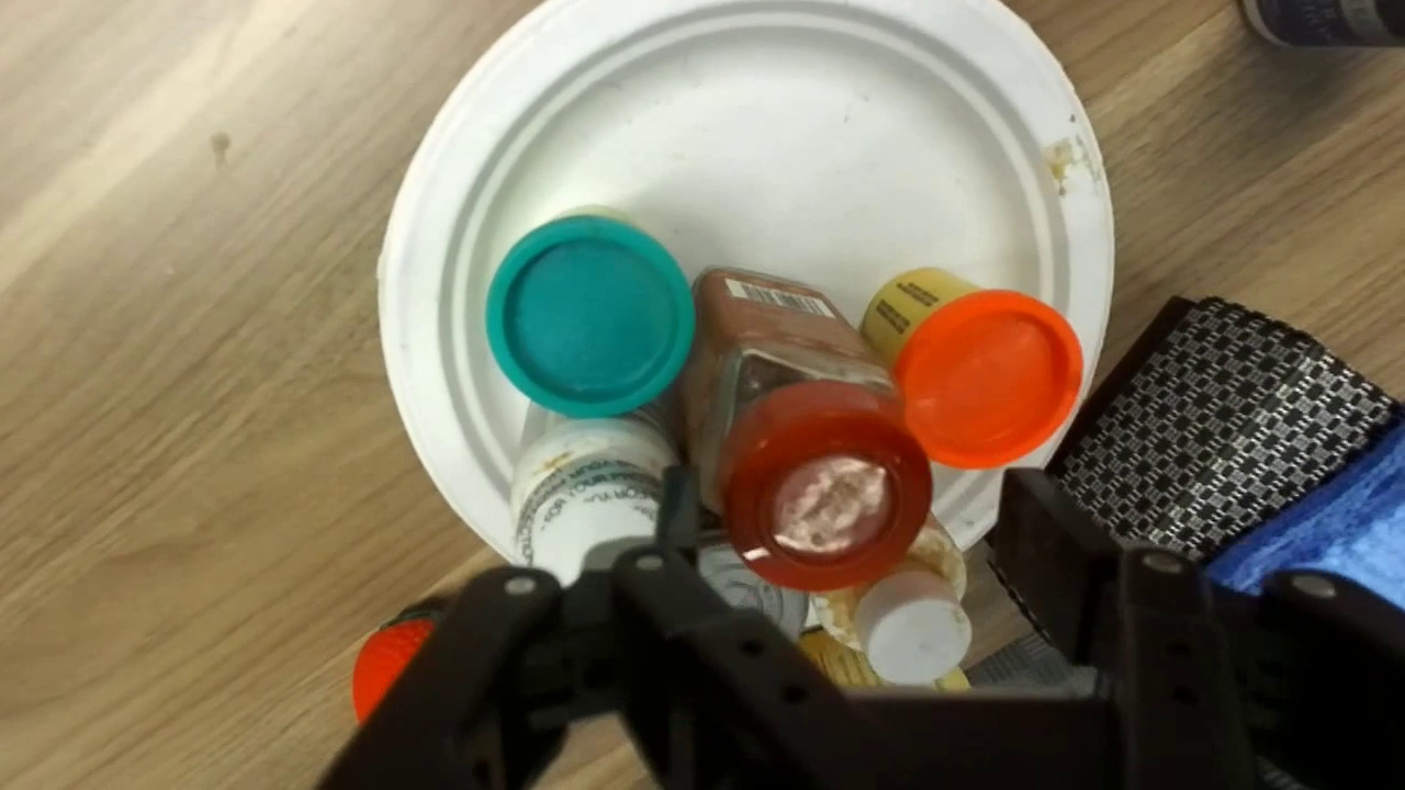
1. camera fixed. does the orange-lidded yellow tub at (987, 379) move left or right to get centred horizontally?
left
2. In the robot's view, is the teal-lidded cup narrower than 30mm? Return a boolean.
False
3. Taking the teal-lidded cup as the fixed target, in which direction, right or left, must the orange-lidded yellow tub at (987, 379) travel within the frame?
left
4. Vertical direction only, in the image: which way is the orange-lidded yellow tub at (987, 379) from the white-capped bottle, up or down?
up
